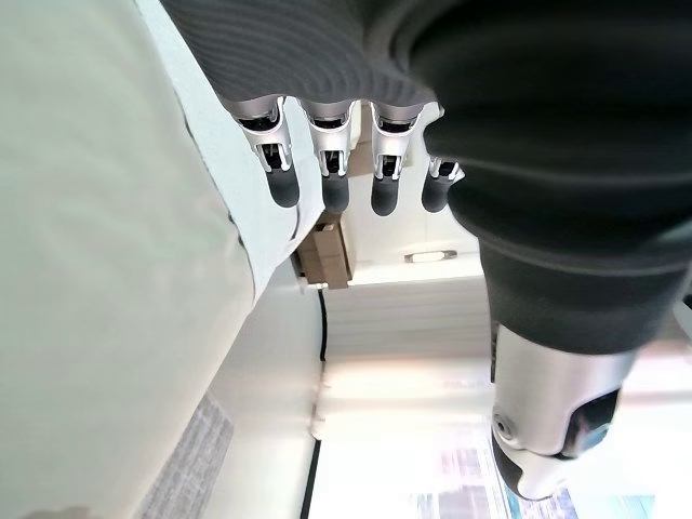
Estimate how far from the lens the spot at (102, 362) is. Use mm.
349 millimeters.
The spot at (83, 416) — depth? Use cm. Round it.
33 centimeters.
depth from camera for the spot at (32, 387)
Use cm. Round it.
29 centimeters.
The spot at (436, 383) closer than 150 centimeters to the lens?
No.
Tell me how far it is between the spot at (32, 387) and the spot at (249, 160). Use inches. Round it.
20 inches.
